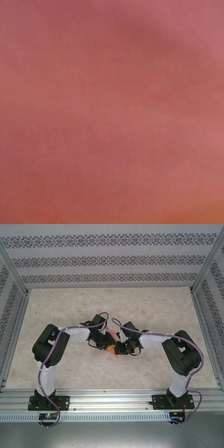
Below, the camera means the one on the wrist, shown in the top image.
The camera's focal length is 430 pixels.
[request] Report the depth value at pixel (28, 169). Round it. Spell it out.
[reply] three inches
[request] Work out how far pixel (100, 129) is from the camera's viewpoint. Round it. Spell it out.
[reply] three inches
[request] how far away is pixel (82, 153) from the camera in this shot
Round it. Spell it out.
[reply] three inches
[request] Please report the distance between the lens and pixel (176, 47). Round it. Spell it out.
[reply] three inches
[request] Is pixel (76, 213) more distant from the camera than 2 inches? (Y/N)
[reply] Y
